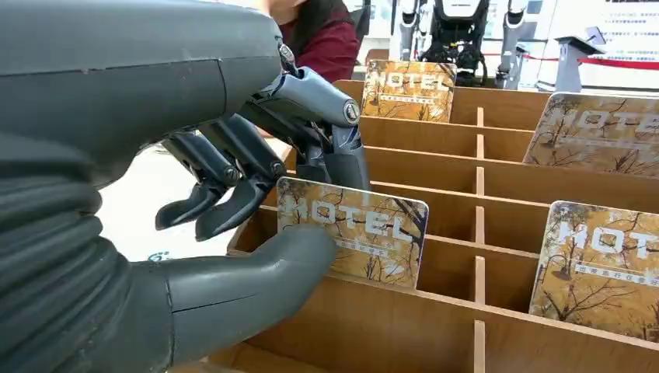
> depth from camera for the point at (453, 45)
Depth: 228 centimetres.
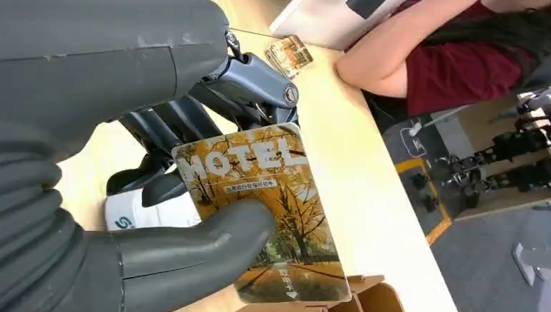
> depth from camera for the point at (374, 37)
Depth: 54 centimetres.
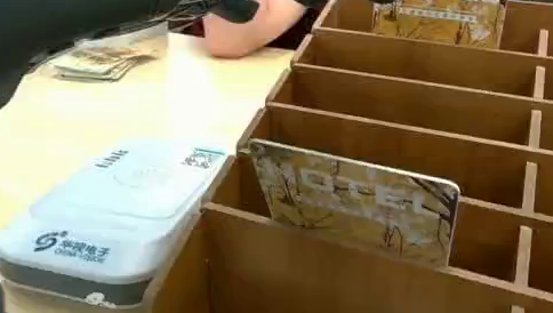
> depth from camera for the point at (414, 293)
Depth: 15 centimetres.
